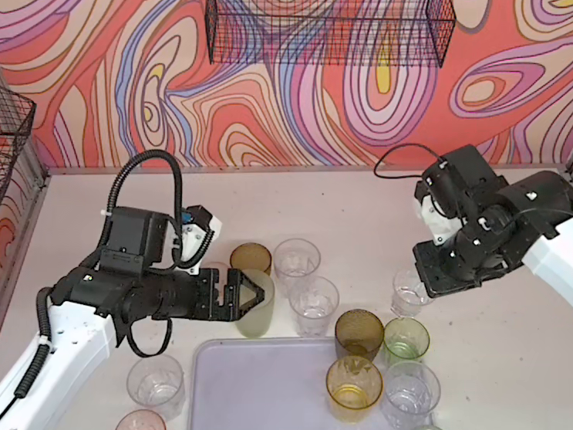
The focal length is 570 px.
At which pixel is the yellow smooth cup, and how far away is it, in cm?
(353, 384), 91.6 cm
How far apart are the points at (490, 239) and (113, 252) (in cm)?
39.9
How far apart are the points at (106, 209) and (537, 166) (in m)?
1.003
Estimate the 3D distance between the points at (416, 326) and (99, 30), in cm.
75.4
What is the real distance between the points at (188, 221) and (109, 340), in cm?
22.2
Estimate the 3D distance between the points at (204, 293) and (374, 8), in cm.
60.1
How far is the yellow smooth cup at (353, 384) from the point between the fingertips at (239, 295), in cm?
26.2
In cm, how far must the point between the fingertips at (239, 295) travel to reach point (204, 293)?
10.7
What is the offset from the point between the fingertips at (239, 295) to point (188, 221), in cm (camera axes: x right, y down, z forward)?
-6.1, -10.4, -6.8
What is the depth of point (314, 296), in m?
0.990
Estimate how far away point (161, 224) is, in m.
0.658
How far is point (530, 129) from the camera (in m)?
1.206
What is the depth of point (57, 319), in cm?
53.9
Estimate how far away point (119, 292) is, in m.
0.572
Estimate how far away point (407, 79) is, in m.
1.112
